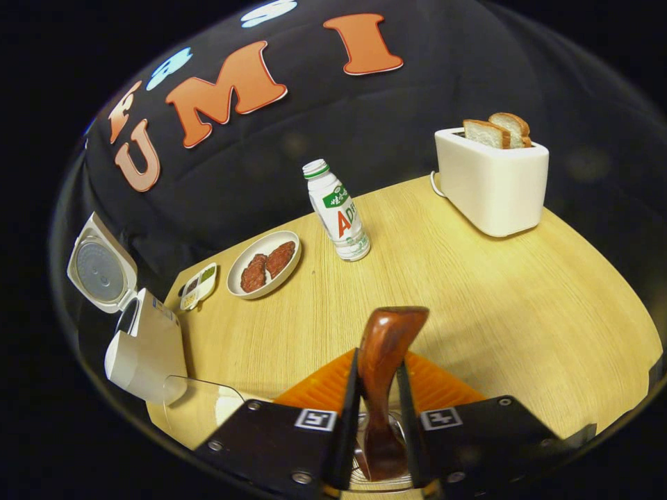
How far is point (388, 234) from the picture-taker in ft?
1.346

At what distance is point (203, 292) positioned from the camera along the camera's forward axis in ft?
1.681

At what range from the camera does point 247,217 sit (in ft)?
2.307

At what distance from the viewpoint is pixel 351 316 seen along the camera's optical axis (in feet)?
0.971

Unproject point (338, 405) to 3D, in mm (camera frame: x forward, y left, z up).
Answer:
(75, 3, -79)

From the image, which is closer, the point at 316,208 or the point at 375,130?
the point at 316,208

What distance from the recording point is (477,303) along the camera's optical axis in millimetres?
222

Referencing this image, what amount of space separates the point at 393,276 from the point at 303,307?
0.157m

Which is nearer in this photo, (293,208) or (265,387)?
(265,387)

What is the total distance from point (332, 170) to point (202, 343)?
23.90 inches

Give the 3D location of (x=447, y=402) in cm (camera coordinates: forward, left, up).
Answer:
(6.4, -4.6, -7.8)

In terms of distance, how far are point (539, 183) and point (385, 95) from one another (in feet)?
1.527

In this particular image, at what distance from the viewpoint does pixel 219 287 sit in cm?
52.2

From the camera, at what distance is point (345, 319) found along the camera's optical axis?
0.970ft

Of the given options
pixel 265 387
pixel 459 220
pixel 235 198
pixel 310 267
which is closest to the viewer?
pixel 265 387

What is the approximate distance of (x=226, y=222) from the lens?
0.713m

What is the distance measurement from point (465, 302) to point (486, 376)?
113 mm

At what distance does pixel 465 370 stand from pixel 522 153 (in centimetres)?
30.3

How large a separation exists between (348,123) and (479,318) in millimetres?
582

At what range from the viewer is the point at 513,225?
0.796 feet

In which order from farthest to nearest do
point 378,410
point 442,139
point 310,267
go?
point 310,267
point 442,139
point 378,410

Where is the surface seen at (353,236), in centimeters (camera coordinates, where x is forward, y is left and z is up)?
(35.2, -3.3, 2.5)

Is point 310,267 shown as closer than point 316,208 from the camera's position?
No
